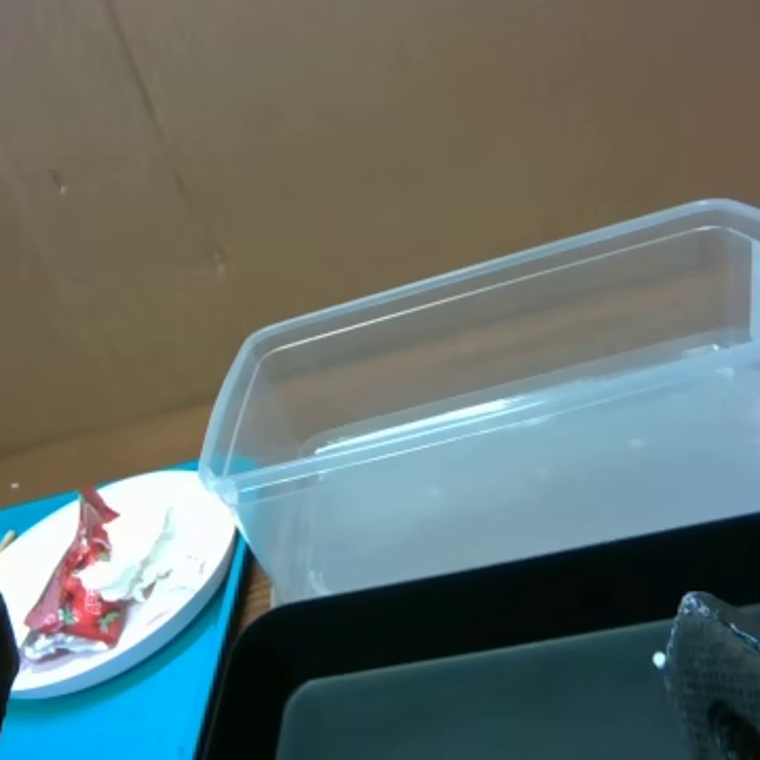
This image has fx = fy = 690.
The red wrapper sits on which side of the fingers, left or right?
Left
Which side would I find the plate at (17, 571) on relative to my fingers, left or right?
Left
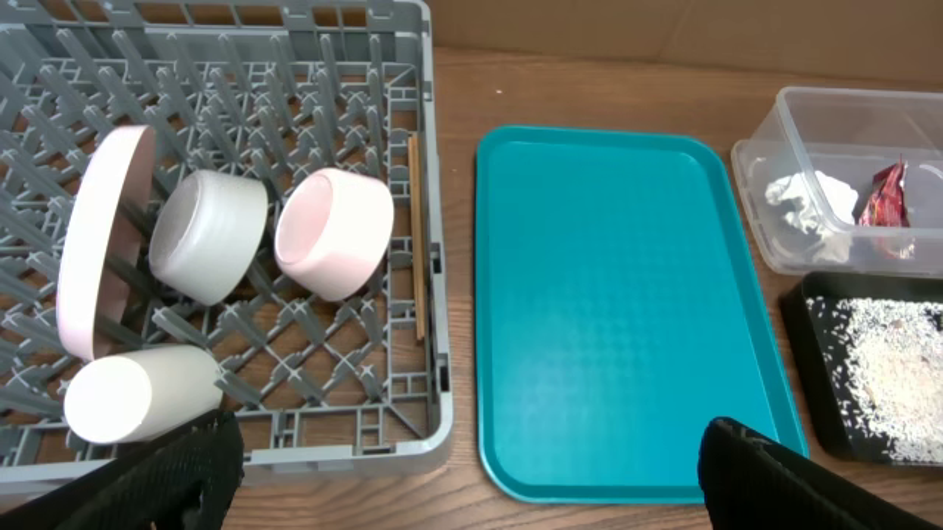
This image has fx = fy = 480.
The tray at (626, 343) sits on which side of the fingers, left or right?
Right
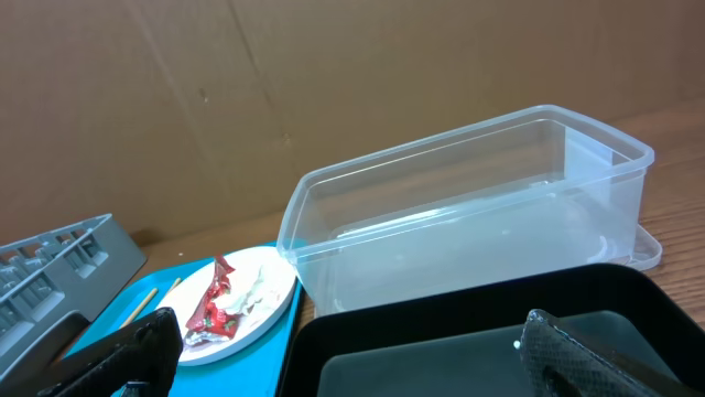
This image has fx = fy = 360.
The red wrapper sits on which side of the fingers, left or right?
Left
